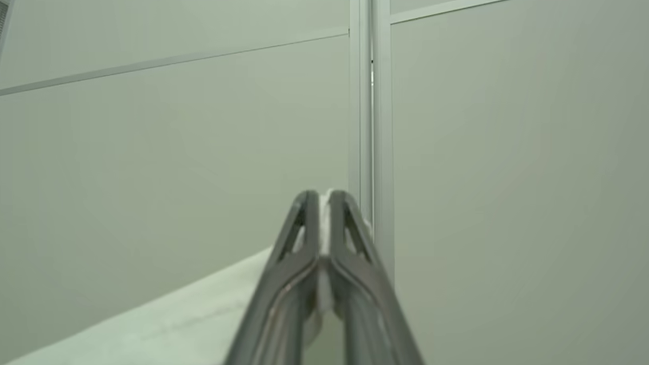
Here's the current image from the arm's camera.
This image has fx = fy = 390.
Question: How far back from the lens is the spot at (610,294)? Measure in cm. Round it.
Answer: 43 cm.

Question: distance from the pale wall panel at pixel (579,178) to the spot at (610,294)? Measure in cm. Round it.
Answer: 14 cm.

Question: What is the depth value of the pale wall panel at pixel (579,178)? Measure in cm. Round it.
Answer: 47 cm.

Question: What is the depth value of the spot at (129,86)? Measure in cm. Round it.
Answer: 74 cm.

